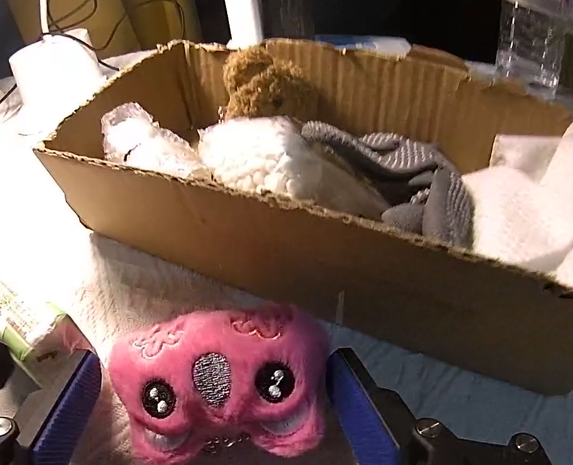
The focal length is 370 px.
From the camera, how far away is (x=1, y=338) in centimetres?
9.3

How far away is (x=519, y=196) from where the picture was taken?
13.6cm

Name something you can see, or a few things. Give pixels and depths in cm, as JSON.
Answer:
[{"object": "cardboard box", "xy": [338, 274], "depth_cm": 11.4}, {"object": "brown plush", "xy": [267, 83], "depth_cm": 17.7}, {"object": "pink plush toy", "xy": [218, 386], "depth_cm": 10.2}]

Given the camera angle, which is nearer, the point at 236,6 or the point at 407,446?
the point at 407,446

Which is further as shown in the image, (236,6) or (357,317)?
(236,6)

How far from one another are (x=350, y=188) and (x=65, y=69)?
1.062 ft

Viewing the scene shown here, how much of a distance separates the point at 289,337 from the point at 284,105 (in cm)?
12.1

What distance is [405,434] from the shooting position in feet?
0.249

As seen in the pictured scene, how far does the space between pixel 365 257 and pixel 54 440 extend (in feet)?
0.307

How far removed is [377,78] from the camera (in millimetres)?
187

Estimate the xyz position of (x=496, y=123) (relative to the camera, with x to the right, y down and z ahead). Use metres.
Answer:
(0.116, -0.059, 0.171)

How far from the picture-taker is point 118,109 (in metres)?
0.175

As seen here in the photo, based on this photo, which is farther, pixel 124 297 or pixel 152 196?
pixel 124 297

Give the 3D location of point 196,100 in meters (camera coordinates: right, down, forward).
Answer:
(-0.059, -0.092, 0.238)

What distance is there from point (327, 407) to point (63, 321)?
0.313 ft

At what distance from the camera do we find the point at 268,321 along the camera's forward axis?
0.117m

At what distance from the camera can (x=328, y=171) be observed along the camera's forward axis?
130mm

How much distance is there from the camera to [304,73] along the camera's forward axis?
200mm
